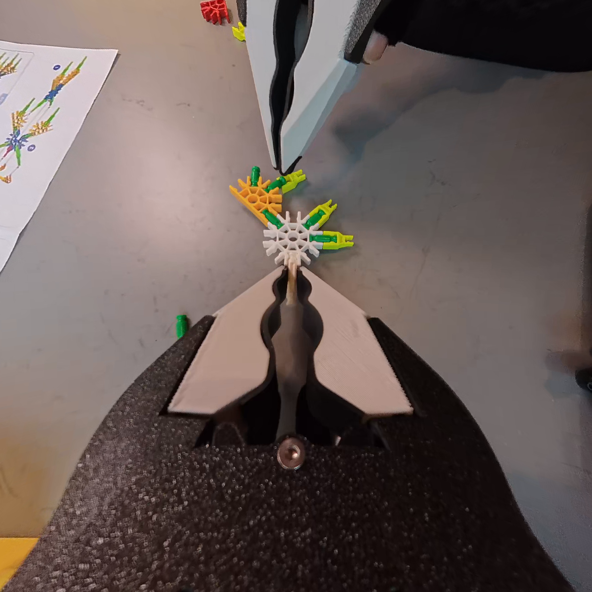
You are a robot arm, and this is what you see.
Depth reading at the spot at pixel (x=139, y=409)? A rough figure will do.
6 cm from the camera.
Would the spot at pixel (x=450, y=138) be more than 10 cm from the camera in this shot? Yes or no?
Yes.
What depth would a depth sensor at the camera report for the spot at pixel (x=215, y=39)? A rough figure will do.
It's 22 cm away.
I need to know if the spot at pixel (x=19, y=540) is closer than 8 cm to the camera. Yes or no?
No.
Is the separation between the spot at pixel (x=126, y=340) and the camera under 9 cm? Yes or no?
No.
Estimate the distance between the camera and the spot at pixel (x=312, y=350). A rough figure will do.
The depth is 15 cm.
Please tell me the depth of the spot at pixel (x=563, y=265) as seen from the camera. A rough figure will do.
About 15 cm from the camera.
Based on this photo, what's the distance between the spot at pixel (x=126, y=340) and the spot at pixel (x=139, y=409)? A rough figure will do.
Looks like 11 cm.
